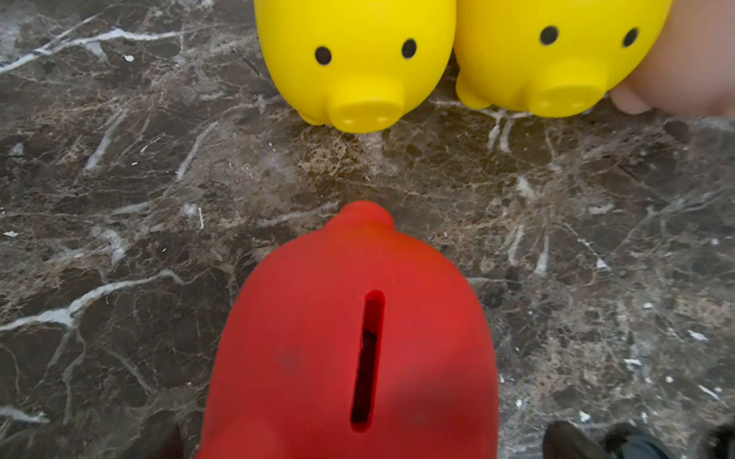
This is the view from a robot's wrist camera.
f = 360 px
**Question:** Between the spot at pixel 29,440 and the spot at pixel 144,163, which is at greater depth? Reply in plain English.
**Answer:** Measured from the camera, the farther of the spot at pixel 29,440 and the spot at pixel 144,163 is the spot at pixel 144,163.

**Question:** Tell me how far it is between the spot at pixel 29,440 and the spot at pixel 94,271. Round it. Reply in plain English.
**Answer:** The real-world distance between the spot at pixel 29,440 and the spot at pixel 94,271 is approximately 8 centimetres.

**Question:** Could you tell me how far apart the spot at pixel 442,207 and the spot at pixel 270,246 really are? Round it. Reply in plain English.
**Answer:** The distance of the spot at pixel 442,207 from the spot at pixel 270,246 is about 10 centimetres.

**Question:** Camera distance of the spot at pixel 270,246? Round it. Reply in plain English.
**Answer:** Seen from the camera, the spot at pixel 270,246 lies at a depth of 20 centimetres.

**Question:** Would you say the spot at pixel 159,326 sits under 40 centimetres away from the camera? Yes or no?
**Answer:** yes

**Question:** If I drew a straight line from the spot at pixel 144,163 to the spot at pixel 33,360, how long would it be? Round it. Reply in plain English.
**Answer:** The estimated distance from the spot at pixel 33,360 to the spot at pixel 144,163 is 11 centimetres.

